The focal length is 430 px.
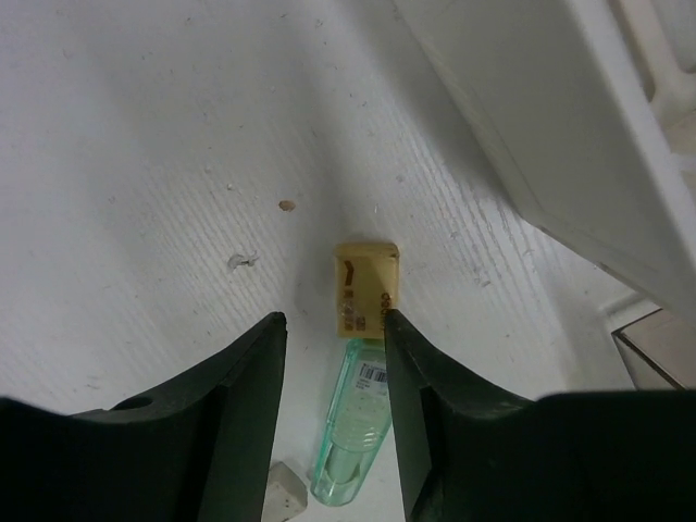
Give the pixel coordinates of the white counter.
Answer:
[164,131]

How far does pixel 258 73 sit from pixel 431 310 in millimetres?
103

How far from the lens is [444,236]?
0.509 ft

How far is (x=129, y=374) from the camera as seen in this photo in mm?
177

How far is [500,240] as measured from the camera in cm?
15.5

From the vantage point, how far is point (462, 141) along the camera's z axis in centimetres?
14.3

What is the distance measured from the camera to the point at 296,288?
163 mm

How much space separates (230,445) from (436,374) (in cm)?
4.2

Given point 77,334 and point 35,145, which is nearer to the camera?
point 35,145

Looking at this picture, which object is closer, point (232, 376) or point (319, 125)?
point (232, 376)

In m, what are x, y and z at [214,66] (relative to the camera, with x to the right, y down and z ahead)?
(-0.043, -0.063, 0.136)

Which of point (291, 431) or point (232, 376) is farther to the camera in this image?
point (291, 431)

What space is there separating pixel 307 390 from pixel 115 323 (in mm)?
81

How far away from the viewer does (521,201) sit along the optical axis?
0.138 meters

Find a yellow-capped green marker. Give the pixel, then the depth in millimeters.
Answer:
(359, 374), 160 millimeters

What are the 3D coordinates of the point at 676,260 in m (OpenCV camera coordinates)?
(0.052, -0.001, 0.067)

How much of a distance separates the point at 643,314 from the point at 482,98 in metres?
0.115

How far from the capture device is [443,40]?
0.112 metres

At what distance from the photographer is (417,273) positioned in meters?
0.160
